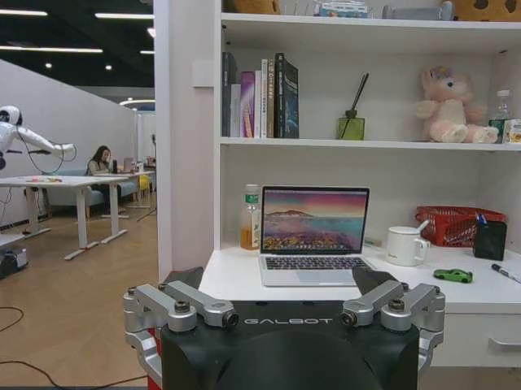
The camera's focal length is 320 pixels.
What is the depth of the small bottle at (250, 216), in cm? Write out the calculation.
True size ≈ 19.6 cm
Edge pixels: (250, 184), (250, 249)
Size in pixels = 249 − 184 = 65 px
Depth = focal length × true size / size in pixels = 320 × 19.6 / 65 = 96.5 cm
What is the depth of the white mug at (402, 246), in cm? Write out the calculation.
True size ≈ 10.3 cm
Edge pixels: (387, 246), (428, 246)
Size in pixels = 428 − 387 = 41 px
Depth = focal length × true size / size in pixels = 320 × 10.3 / 41 = 80.4 cm
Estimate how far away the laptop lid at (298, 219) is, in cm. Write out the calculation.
True size ≈ 28.2 cm
Edge pixels: (262, 219), (365, 221)
Size in pixels = √((365 − 262)² + (221 − 219)²) = 103 px
Depth = focal length × true size / size in pixels = 320 × 28.2 / 103 = 87.6 cm
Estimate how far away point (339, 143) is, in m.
0.913
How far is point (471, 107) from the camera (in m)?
1.050
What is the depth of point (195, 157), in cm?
114.7
